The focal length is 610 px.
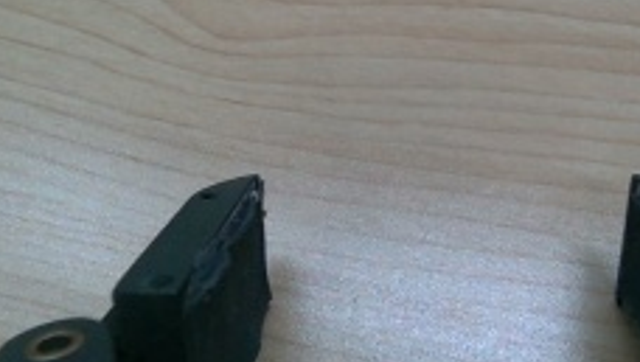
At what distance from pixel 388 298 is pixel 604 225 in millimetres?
44

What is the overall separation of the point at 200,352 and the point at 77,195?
70mm

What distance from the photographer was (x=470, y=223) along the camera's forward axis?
11.5 centimetres

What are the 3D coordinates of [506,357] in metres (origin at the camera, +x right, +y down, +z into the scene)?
(0.032, 0.030, 0.101)

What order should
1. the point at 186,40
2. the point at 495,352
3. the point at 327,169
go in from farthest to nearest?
the point at 186,40
the point at 327,169
the point at 495,352

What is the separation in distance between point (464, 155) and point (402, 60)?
0.092 feet

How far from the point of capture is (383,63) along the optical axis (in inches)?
5.36

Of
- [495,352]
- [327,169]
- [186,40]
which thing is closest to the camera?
[495,352]

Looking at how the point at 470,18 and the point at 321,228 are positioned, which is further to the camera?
the point at 470,18

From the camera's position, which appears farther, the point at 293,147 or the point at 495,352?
the point at 293,147

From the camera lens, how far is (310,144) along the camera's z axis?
127 millimetres

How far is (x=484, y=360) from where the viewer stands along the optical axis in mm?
102

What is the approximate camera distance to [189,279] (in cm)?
6.8

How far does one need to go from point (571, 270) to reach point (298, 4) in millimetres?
87

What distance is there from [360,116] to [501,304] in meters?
0.049

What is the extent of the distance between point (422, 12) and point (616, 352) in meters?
0.086

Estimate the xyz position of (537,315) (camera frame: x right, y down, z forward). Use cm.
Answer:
(3.9, 2.4, 10.4)

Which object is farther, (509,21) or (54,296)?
(509,21)

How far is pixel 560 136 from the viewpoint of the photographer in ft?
0.400

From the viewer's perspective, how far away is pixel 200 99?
0.136 m

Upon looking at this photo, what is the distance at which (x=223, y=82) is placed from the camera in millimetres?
138

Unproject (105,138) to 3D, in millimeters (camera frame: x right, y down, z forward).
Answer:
(-44, -9, 133)

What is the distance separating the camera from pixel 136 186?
0.415ft
